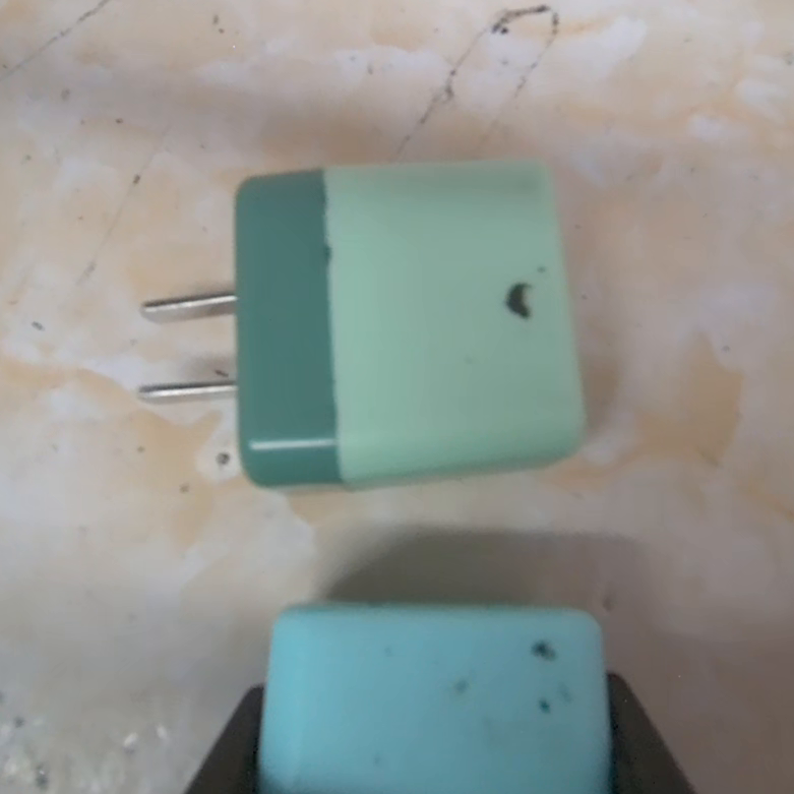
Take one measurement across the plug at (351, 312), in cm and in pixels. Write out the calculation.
Actual size: about 4.0 cm
Opposite edges: (335, 166), (370, 484)
Size in the image = sqrt((370 - 335)^2 + (484 - 166)^2) = 320 px
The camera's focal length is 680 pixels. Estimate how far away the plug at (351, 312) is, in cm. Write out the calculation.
Depth = focal length * actual size / size in the image = 680 * 4.0 / 320 = 8.5 cm
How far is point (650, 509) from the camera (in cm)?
10.7
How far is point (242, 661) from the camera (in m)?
0.10
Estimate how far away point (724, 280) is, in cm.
11.6
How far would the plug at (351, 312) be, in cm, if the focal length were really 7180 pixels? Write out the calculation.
Depth = focal length * actual size / size in the image = 7180 * 4.0 / 320 = 89.8 cm
